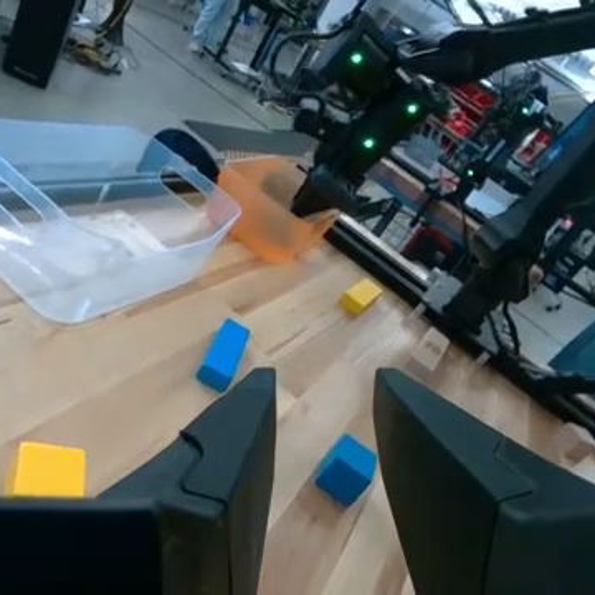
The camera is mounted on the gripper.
Q1. Is it false that the yellow block at [47, 476] sits right of the photo's centre?
A1. Yes

Q2. With depth measured from the camera, does `depth(the blue cube at [344, 471]) < depth(the plain wood cube at [572, 445])` hold?
A2. Yes

Q3. If the plain wood cube at [572, 445] tows the blue cube at [344, 471] behind it, which way is the pair heading in the image, left or right?
A3. Right

Q4. Is the list [the plain wood cube at [572, 445], the blue cube at [344, 471]] already sorted by image x from smallest to largest, with x growing rightward?
A4. No

Q5. Does reaching the blue cube at [344, 471] with the camera take a longer move than reaching the yellow block at [47, 476]?
A5. Yes

